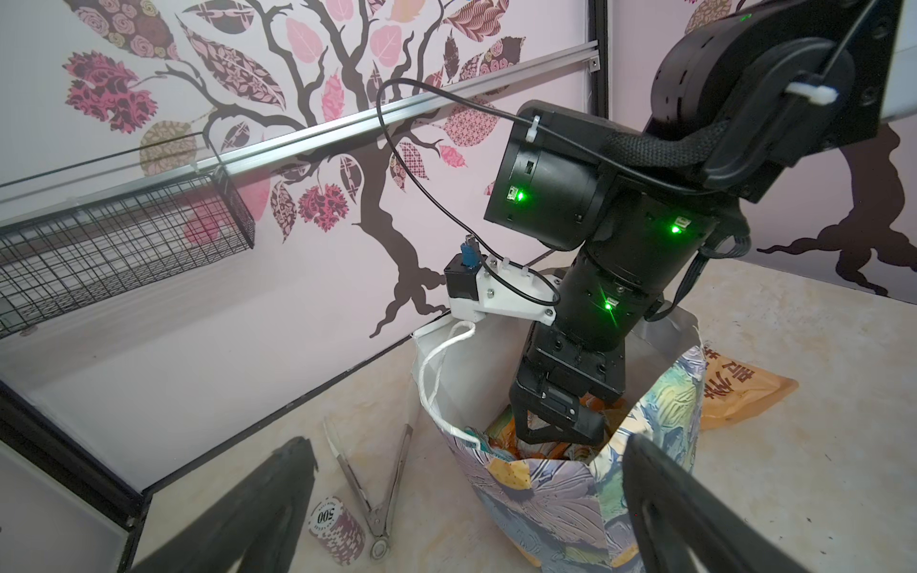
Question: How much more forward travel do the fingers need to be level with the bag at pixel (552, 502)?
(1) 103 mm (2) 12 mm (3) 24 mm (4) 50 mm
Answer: 4

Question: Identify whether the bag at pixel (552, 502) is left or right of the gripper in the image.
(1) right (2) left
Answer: 1

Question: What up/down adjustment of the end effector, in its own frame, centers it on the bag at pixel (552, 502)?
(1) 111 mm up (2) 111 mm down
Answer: 2

